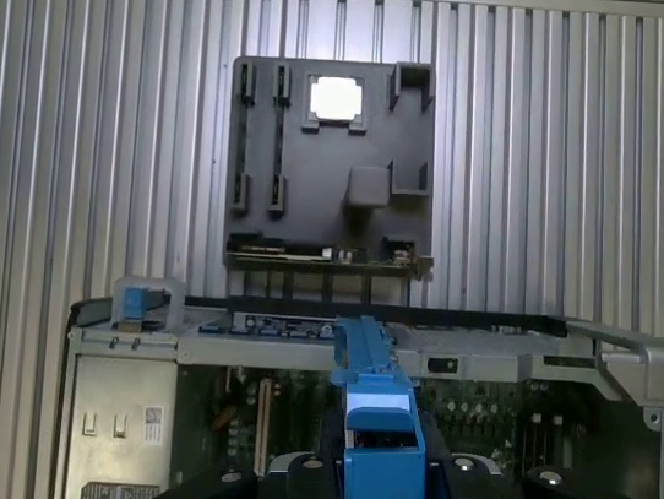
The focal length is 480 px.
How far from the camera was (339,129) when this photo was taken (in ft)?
1.583

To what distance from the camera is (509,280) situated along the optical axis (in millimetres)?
486

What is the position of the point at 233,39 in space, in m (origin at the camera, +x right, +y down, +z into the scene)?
(-0.101, -0.216, 0.490)

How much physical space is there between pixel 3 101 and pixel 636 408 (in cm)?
62.9

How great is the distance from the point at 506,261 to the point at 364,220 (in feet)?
0.499

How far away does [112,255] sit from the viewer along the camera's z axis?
1.580 ft

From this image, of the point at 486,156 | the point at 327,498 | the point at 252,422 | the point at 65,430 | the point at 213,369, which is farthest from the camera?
the point at 486,156

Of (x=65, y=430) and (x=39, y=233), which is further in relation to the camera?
(x=39, y=233)

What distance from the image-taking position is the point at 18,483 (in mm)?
473

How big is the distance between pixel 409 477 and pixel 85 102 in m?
0.509

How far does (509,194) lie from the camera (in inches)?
19.30

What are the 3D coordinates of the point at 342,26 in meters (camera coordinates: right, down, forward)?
(0.011, -0.234, 0.498)

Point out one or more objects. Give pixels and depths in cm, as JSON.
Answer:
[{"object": "blue plastic carrier rail", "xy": [379, 430], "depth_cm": 11.2}, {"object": "small square silver chip", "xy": [336, 97], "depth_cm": 47.0}]

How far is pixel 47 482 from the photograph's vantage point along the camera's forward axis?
1.556 feet

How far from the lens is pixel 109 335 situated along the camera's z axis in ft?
1.029

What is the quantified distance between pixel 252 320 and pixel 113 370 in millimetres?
163

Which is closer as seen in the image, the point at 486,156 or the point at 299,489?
the point at 299,489

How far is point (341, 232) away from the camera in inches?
18.72
